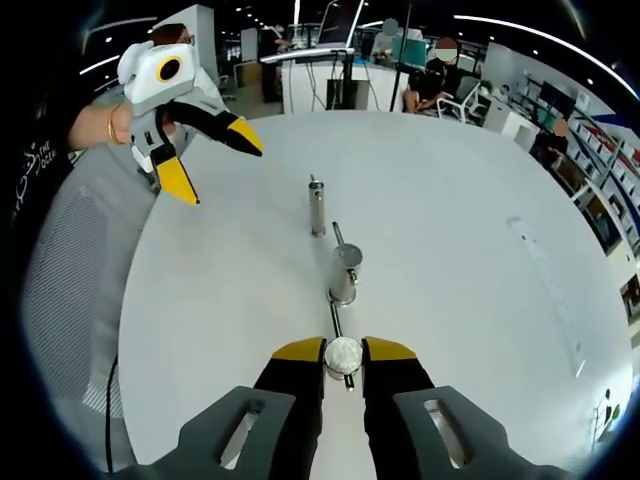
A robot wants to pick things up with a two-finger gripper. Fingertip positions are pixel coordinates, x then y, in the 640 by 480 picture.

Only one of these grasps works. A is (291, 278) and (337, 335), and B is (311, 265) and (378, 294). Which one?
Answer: B

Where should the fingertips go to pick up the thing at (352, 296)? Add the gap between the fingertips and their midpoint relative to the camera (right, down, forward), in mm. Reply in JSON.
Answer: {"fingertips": [[323, 271], [366, 287]], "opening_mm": 35, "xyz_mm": [9, 27, 160]}

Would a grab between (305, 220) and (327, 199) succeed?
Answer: Yes

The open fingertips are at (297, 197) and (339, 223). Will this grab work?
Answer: Yes

